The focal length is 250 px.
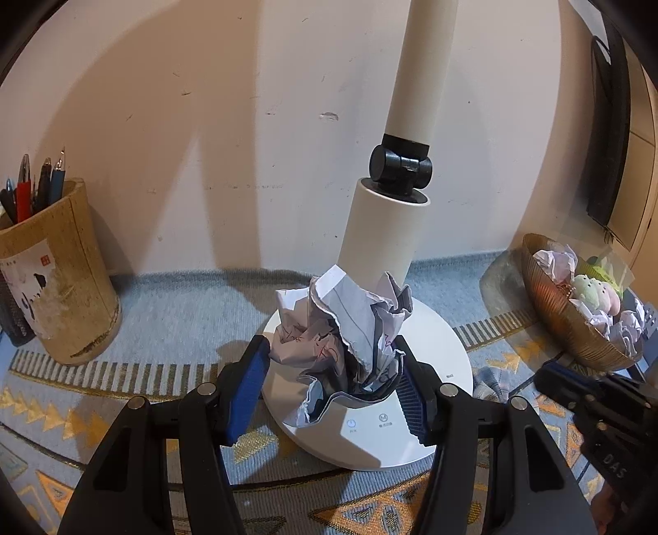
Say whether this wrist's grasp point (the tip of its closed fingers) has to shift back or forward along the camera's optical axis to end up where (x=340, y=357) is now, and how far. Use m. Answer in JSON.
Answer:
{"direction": "back", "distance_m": 0.040}

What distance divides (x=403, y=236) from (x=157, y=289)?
0.661ft

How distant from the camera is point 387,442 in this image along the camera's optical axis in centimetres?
11.0

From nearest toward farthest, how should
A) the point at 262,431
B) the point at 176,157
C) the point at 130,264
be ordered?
the point at 262,431, the point at 176,157, the point at 130,264

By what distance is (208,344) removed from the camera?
15.9cm

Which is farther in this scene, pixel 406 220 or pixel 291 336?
pixel 406 220

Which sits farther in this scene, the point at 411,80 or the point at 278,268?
the point at 278,268

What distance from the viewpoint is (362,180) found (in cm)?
13.6

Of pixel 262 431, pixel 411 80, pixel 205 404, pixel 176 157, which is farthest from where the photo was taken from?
pixel 176 157

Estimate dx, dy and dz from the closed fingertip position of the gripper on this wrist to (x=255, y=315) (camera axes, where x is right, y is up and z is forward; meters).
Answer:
(-0.052, 0.003, 0.058)

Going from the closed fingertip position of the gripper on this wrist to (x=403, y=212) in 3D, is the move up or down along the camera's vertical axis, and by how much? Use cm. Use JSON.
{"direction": "up", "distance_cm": 6.6}

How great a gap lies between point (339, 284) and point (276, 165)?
11.5 centimetres

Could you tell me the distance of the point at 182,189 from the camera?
0.154 meters

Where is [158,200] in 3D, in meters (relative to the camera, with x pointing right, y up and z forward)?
(-0.122, 0.055, 0.152)

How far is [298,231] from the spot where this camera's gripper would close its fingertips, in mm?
101

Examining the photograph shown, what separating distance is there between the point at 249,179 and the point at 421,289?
196 mm

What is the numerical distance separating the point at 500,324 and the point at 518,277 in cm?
10.7

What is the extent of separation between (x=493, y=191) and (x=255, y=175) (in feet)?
0.828

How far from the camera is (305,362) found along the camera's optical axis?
0.094 metres

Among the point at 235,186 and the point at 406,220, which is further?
the point at 235,186

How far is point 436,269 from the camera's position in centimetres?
27.3

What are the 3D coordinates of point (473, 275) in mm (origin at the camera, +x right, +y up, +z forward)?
(198, -1, 287)

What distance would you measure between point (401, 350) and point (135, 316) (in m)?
0.196

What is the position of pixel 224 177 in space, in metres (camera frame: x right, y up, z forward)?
(-0.070, 0.068, 0.159)

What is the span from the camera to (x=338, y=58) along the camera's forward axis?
0.123m

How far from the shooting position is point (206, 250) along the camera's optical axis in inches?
7.44

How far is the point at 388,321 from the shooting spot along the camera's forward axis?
0.096 m
